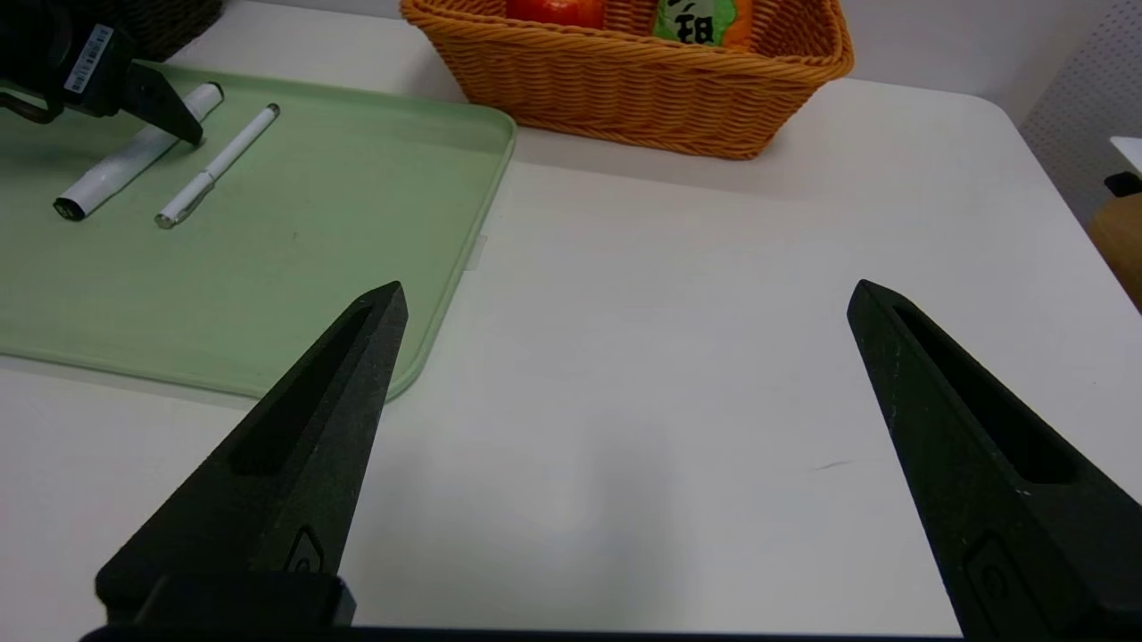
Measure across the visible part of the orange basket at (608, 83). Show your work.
True span ~ 25.0 cm
Edges: (456, 79), (834, 79)
Span in the image = 834 - 456 = 378 px
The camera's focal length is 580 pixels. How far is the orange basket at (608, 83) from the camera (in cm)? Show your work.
Depth = focal length * true span / span in the image = 580 * 25.0 / 378 = 38.4 cm
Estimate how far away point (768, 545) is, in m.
0.237
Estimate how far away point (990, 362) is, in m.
0.314
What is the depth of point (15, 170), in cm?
36.1
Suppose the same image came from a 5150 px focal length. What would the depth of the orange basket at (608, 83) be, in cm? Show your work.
Depth = focal length * true span / span in the image = 5150 * 25.0 / 378 = 340.6 cm
